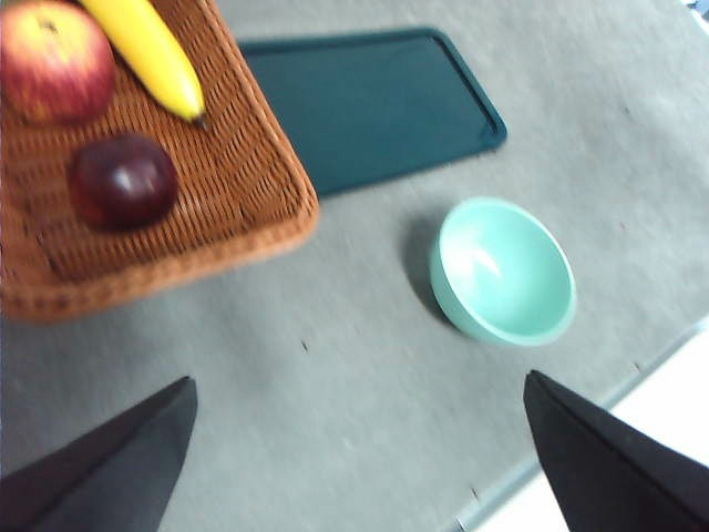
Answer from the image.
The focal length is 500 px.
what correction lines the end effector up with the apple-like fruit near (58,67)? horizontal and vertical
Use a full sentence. The gripper is lined up with the apple-like fruit near (58,67) once it moves 18.2 cm left and 7.7 cm up.
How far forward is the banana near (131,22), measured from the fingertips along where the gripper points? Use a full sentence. Counting only the direction the gripper points, the banana near (131,22) is ahead of the jaw tips by 28.1 cm.
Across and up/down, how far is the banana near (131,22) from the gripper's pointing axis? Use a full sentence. The sideways and vertical offset from the gripper's axis to the banana near (131,22) is 16.1 cm left and 10.7 cm up.
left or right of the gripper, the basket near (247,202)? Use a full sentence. The basket near (247,202) lies to the gripper's left.
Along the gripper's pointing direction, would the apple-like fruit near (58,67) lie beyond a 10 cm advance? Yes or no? Yes.
